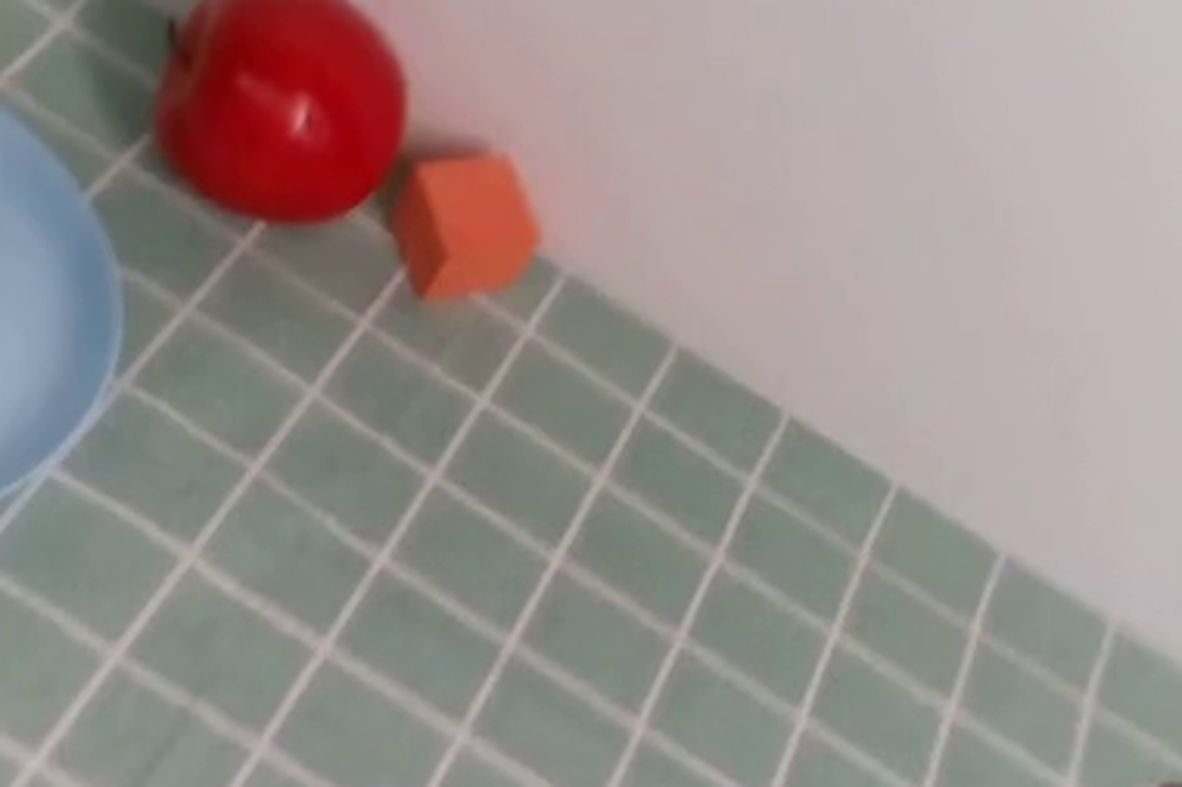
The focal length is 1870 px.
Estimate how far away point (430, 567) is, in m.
0.60
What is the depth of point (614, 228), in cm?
68.5
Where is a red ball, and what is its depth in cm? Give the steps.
Pixel: (287, 91)
Opposite edges: (172, 63), (399, 138)
Apparent size = sqrt((399 - 172)^2 + (138 - 63)^2) = 239 px
True size ≈ 7.8 cm
Depth = focal length * true size / apparent size = 1870 * 7.8 / 239 = 61.0 cm
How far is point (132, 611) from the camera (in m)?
0.55
